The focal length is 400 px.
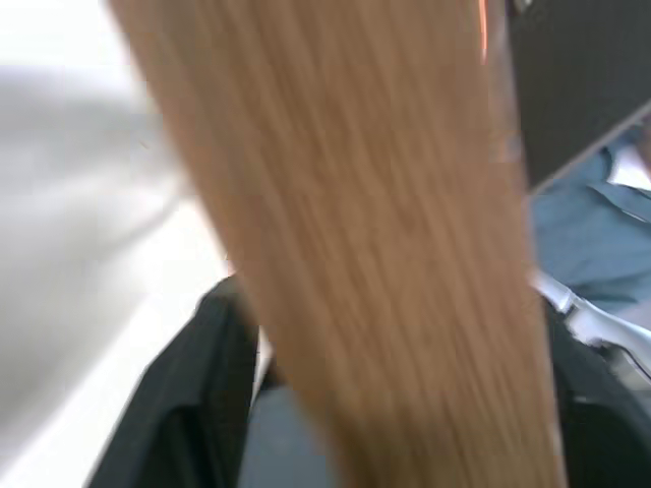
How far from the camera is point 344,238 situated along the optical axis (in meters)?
0.056

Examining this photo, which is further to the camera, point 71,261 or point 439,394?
point 71,261

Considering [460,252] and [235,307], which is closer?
[460,252]

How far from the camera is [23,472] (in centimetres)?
15.2

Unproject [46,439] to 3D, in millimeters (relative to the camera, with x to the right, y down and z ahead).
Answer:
(-115, 80, 163)

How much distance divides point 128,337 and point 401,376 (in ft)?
0.646

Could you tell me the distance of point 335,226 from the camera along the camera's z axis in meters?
0.057

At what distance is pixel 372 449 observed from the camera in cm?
6.2

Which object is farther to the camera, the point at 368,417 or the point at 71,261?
the point at 71,261

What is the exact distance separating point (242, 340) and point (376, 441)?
0.031m

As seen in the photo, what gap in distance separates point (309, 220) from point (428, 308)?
2.1cm

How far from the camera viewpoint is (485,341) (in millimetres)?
58

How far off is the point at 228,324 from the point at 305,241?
0.087 ft

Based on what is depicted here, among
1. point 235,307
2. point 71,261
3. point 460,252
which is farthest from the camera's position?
point 71,261

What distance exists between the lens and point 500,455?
61mm

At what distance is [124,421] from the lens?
0.207 feet

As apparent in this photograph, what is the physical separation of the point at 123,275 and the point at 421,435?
210 mm

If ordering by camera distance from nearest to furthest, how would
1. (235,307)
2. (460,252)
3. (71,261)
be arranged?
(460,252), (235,307), (71,261)

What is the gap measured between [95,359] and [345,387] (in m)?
0.180

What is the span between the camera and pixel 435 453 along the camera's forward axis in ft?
0.202

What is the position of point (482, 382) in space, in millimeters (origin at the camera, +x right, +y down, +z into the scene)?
(23, 20, 59)

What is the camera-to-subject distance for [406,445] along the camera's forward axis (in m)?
0.061

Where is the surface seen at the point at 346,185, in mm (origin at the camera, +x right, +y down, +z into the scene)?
(3, -8, 56)
